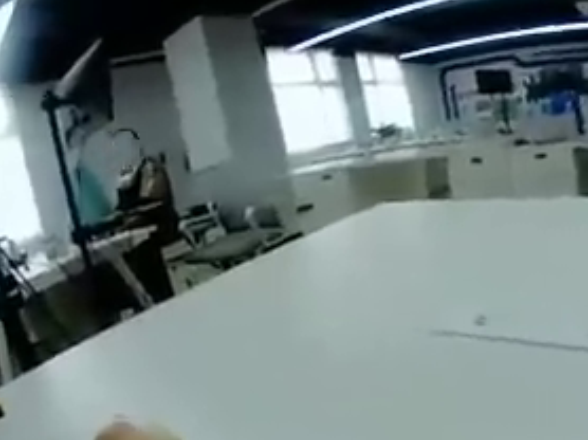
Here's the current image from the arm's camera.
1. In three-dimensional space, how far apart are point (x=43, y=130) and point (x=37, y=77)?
65.7 centimeters
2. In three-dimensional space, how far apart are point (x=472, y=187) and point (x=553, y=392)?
245.4 centimeters
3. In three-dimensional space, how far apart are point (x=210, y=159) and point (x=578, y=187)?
335.3 centimeters
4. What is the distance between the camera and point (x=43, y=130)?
408.9 centimeters
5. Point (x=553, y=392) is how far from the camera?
23.2 centimeters
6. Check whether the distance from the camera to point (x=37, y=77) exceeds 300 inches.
Nope
